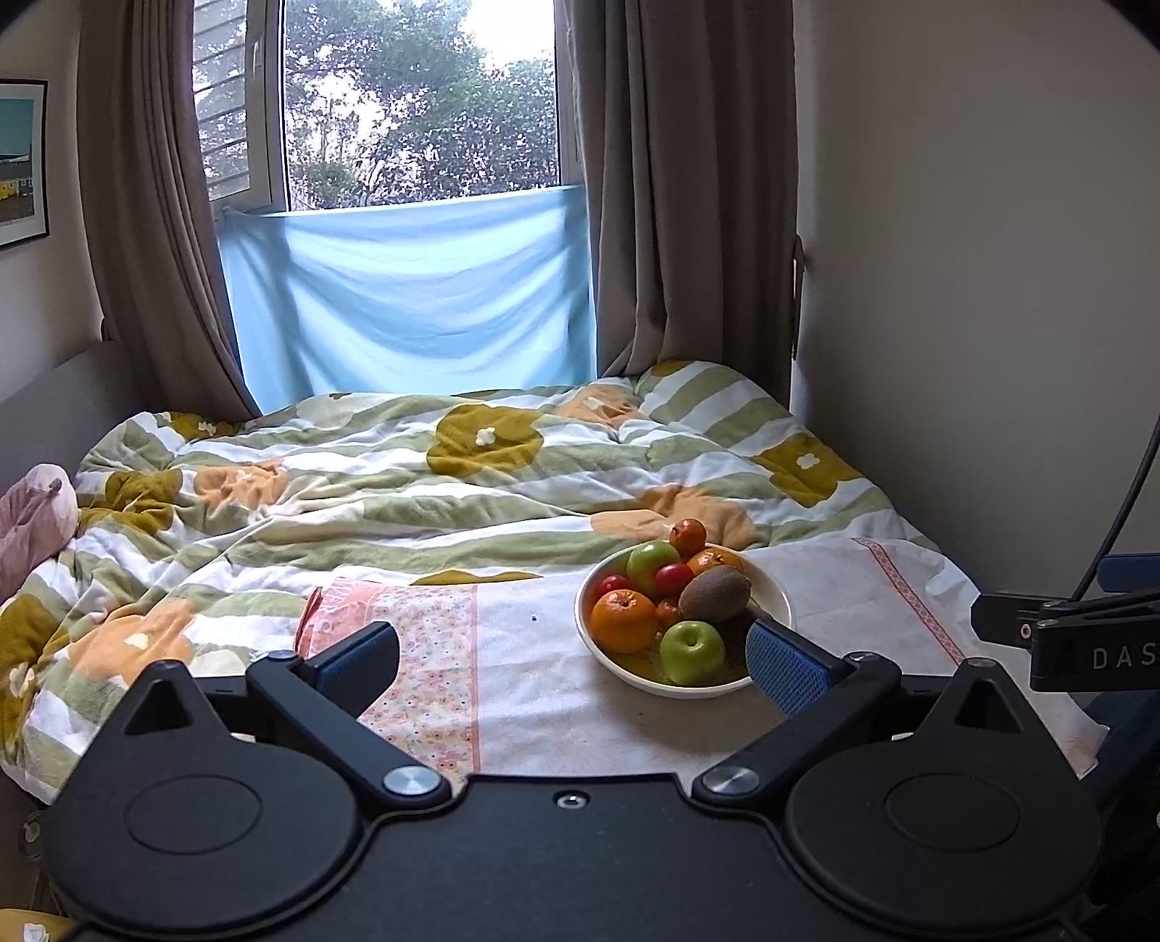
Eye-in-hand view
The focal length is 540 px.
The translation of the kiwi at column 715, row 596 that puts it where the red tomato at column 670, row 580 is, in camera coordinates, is 2.9 centimeters to the left, 0.7 centimeters up and 4.6 centimeters forward.
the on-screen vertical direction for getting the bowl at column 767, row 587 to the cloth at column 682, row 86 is up
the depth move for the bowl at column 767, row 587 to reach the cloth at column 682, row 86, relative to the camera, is farther
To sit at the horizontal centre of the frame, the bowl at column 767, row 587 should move left.
